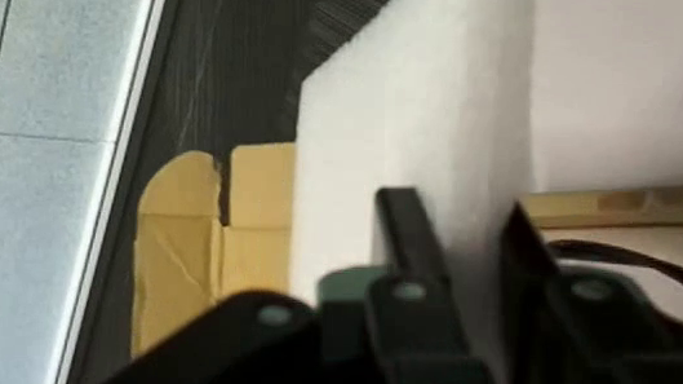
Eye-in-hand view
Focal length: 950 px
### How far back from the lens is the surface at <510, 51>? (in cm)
around 16.5 cm

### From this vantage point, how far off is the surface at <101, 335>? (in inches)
around 115.1 in

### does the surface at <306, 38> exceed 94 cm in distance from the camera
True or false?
true

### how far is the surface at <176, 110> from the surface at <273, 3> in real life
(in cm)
around 52.3 cm

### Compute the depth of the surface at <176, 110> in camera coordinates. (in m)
around 2.508 m

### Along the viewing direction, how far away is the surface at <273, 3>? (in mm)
around 2125 mm

